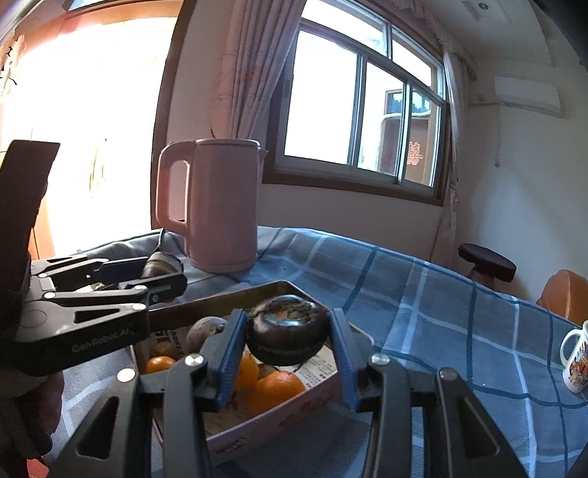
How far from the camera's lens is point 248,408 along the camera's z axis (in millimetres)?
142

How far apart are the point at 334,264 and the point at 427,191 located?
2028mm

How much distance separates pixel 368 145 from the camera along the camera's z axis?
5.098 ft

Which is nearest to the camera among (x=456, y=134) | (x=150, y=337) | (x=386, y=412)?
(x=386, y=412)

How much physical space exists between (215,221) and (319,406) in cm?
31.5

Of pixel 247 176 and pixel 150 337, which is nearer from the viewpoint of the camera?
pixel 150 337

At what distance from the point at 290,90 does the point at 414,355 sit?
1.275m

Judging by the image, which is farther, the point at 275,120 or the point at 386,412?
the point at 275,120

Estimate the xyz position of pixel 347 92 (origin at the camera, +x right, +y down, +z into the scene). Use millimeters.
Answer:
(363, -981, 1333)

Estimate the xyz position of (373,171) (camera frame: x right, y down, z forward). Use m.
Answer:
(0.575, -0.494, 1.589)

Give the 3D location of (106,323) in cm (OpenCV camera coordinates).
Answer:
(-8.6, 3.7, 7.7)

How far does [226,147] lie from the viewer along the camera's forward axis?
0.346m

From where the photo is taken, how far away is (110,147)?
35.51 inches

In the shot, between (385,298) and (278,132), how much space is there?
1.039 m

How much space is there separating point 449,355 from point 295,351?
26.4cm

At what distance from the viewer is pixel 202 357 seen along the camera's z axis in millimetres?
73

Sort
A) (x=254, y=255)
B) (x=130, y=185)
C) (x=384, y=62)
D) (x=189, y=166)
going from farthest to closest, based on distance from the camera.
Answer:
(x=384, y=62) > (x=130, y=185) > (x=254, y=255) > (x=189, y=166)

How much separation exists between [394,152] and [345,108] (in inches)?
23.61

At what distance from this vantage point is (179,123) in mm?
886

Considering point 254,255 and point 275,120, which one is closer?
point 254,255

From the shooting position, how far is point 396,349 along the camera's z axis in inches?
9.67

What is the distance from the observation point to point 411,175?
6.297 feet

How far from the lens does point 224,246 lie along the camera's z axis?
390mm
